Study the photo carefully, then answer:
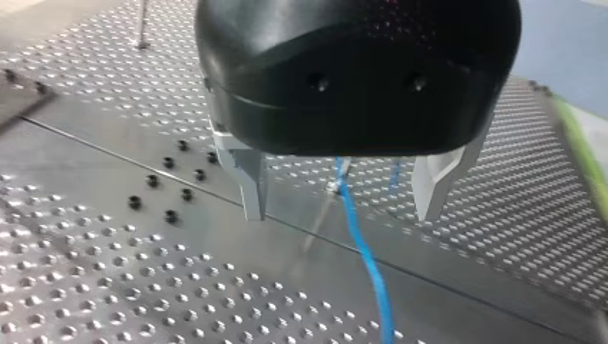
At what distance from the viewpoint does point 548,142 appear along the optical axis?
29.19 inches

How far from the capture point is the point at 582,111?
96.4 cm

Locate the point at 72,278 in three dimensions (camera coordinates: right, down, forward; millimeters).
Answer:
(-156, 65, 291)

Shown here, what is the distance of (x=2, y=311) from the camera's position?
26.1cm

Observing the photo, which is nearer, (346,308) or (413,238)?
(346,308)

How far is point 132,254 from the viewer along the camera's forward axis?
319mm

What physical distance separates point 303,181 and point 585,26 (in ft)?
2.70

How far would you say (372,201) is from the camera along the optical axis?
0.46 metres

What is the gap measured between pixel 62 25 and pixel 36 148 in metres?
0.23

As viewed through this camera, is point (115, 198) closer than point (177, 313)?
No

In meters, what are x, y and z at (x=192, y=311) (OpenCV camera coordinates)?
(-0.079, 0.090, 0.301)

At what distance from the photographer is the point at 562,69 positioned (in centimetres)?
96.6

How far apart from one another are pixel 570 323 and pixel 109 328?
402 millimetres

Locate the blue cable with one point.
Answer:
[359, 242]

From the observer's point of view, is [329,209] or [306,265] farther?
[329,209]

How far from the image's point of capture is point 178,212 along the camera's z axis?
1.193 ft

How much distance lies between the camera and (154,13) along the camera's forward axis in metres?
0.62

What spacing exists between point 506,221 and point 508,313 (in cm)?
14.6
